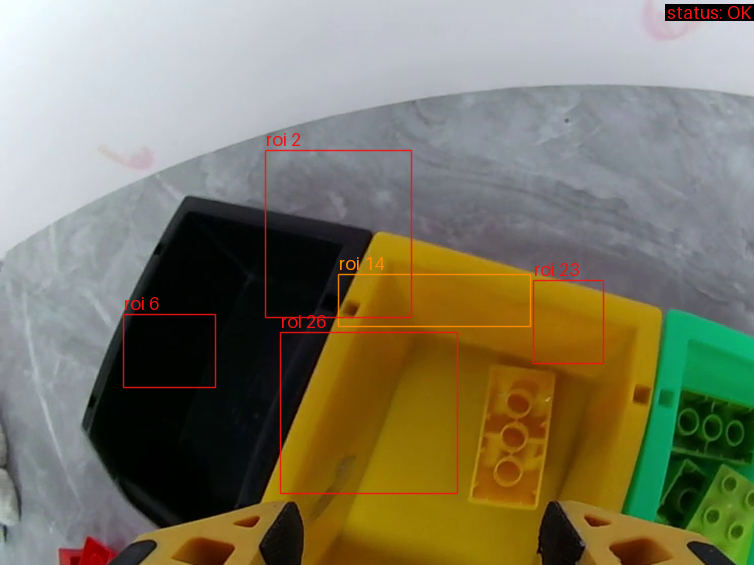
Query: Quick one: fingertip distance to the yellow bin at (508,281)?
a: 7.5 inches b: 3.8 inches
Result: b
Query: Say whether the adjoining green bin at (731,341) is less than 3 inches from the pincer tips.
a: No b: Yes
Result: a
